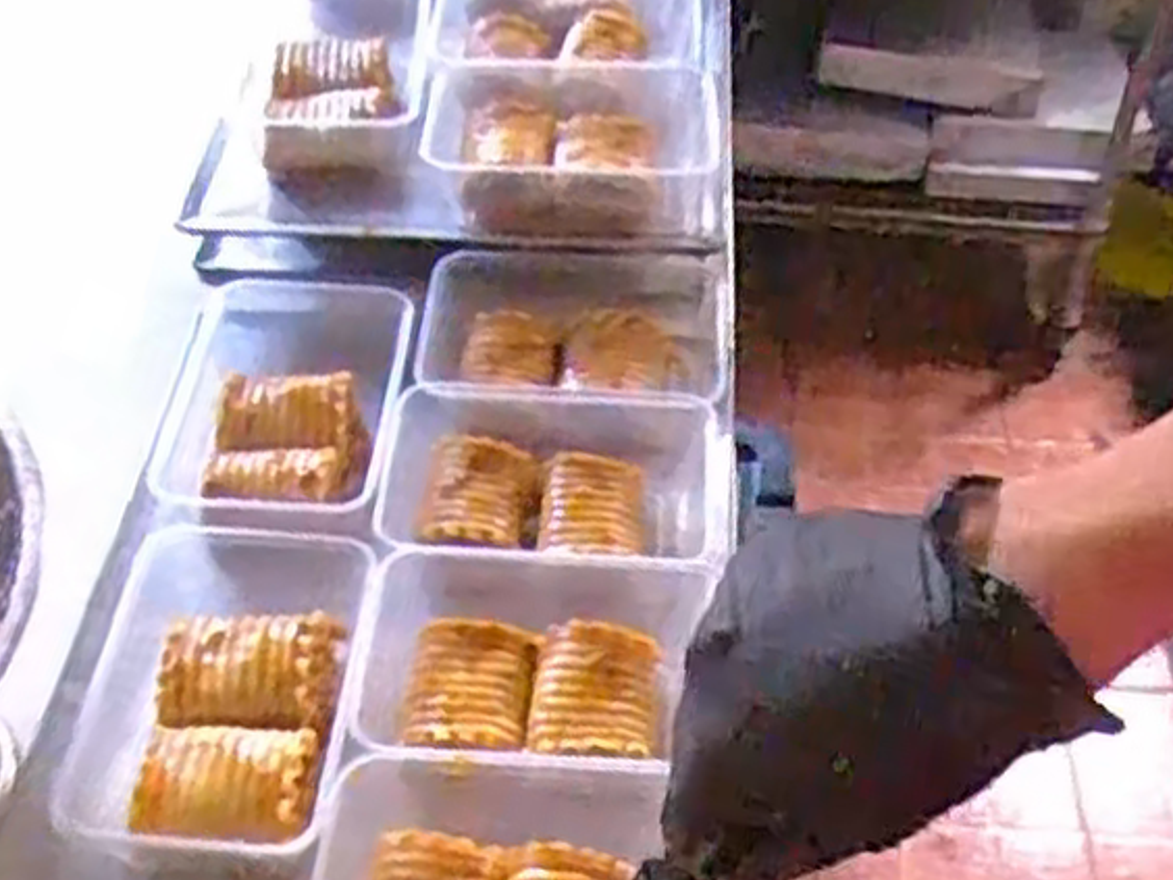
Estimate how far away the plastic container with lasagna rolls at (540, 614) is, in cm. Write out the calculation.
Opposite edges: (359, 647), (681, 661)
Actual span ≈ 15.7 cm
Span in pixels = sqrt((681 - 359)^2 + (661 - 647)^2) = 322 px
Focal length ≈ 1430 px
Depth = focal length * actual span / span in pixels = 1430 * 15.7 / 322 = 69.7 cm
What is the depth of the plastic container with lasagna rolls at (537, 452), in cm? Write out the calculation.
Opposite edges: (382, 467), (730, 486)
Actual span ≈ 18.9 cm
Span in pixels = sqrt((730 - 382)^2 + (486 - 467)^2) = 349 px
Depth = focal length * actual span / span in pixels = 1430 * 18.9 / 349 = 77.4 cm
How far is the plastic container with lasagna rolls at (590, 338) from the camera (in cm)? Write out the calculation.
Opposite edges: (423, 307), (728, 331)
Actual span ≈ 18.0 cm
Span in pixels = sqrt((728 - 423)^2 + (331 - 307)^2) = 306 px
Depth = focal length * actual span / span in pixels = 1430 * 18.0 / 306 = 84.1 cm
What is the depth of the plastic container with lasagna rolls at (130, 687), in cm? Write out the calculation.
Opposite edges: (274, 532), (165, 867)
Actual span ≈ 16.8 cm
Span in pixels = sqrt((274 - 165)^2 + (867 - 532)^2) = 352 px
Depth = focal length * actual span / span in pixels = 1430 * 16.8 / 352 = 68.2 cm
